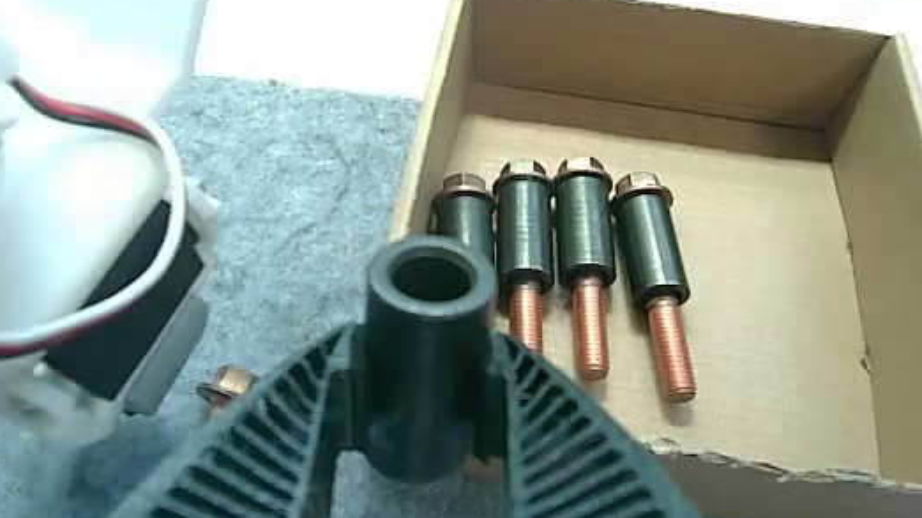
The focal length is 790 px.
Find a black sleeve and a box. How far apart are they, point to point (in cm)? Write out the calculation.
Black sleeve: pixel (428, 361), depth ≈ 10.7 cm
Box: pixel (905, 308), depth ≈ 23.1 cm
Difference across the image ≈ 13.3 cm
Depth difference = 23.1 - 10.7 = 12.4 cm
Distance = √(difference across the image² + depth difference²) = √(13.3² + 12.4²) = 18.2 cm
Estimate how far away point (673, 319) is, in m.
0.24
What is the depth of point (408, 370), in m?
0.11
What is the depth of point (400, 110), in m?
0.30
